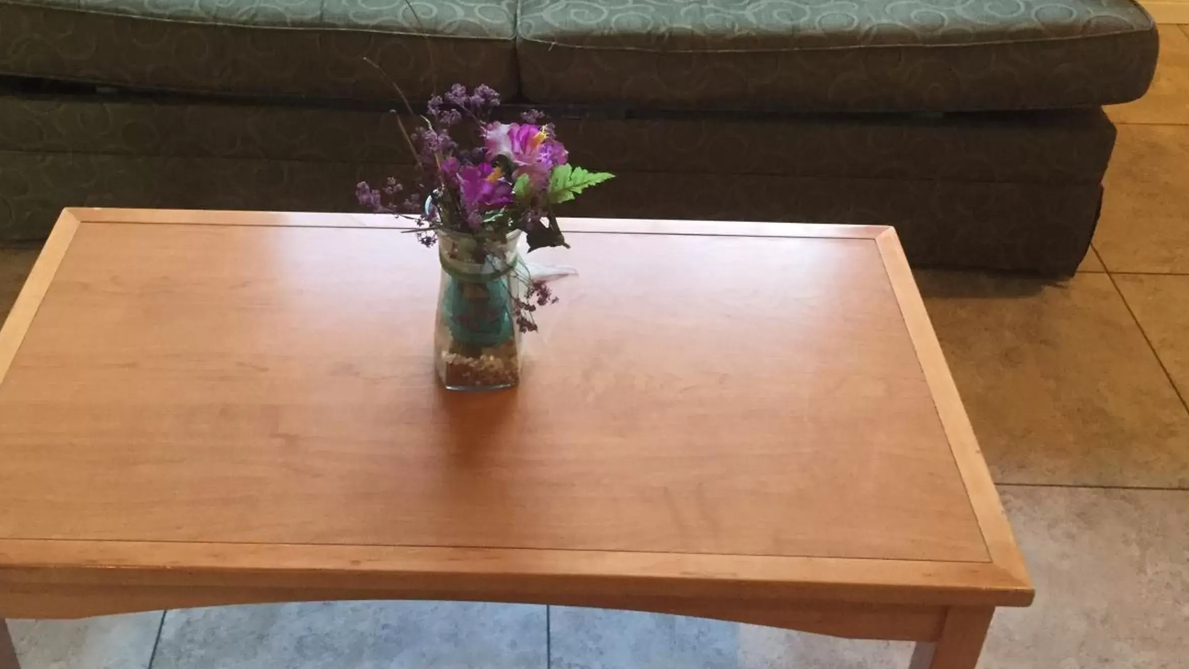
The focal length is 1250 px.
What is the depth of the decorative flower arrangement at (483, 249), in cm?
120.3
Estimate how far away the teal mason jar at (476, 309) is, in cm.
128.6
